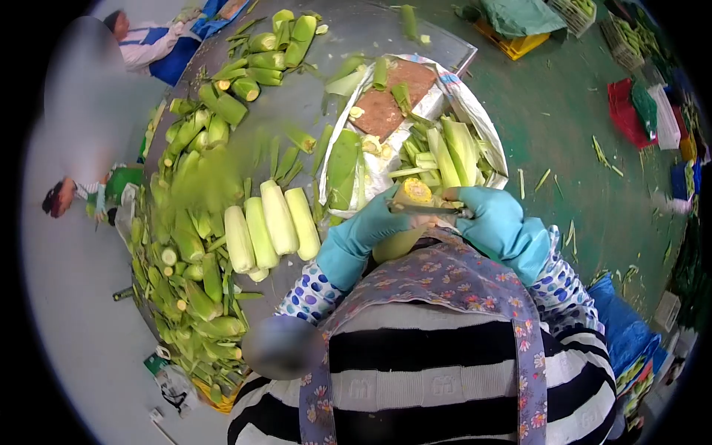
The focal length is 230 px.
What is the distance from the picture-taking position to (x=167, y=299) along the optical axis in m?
0.806

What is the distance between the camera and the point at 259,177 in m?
0.633

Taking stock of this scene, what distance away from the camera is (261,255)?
1.732 ft

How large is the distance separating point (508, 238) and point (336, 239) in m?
0.261

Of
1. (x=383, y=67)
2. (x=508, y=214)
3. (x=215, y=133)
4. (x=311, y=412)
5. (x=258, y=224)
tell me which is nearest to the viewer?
(x=311, y=412)

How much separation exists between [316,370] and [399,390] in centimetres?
7.4

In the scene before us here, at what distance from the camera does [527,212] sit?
1.266 m

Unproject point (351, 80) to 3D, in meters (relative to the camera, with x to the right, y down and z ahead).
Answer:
(-0.046, -0.371, 0.512)

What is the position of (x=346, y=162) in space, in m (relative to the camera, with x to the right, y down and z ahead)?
(-0.051, -0.136, 0.511)

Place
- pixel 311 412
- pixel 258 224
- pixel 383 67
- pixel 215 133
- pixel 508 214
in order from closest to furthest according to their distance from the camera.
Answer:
1. pixel 311 412
2. pixel 508 214
3. pixel 383 67
4. pixel 258 224
5. pixel 215 133

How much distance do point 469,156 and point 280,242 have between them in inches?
20.26

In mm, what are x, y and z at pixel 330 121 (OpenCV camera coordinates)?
(-104, -273, 568)

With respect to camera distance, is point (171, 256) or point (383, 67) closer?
point (383, 67)

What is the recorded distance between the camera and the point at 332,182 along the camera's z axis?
515 millimetres

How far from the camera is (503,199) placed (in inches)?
10.93

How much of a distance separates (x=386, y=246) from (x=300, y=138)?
388 millimetres

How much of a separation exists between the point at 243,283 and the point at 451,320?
736 mm

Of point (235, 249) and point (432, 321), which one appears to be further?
point (235, 249)

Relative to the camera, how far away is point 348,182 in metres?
0.526

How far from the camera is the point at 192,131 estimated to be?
0.562m

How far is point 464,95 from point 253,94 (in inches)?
25.05

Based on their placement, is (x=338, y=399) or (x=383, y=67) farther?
(x=383, y=67)

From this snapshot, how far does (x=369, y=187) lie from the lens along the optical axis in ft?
1.846
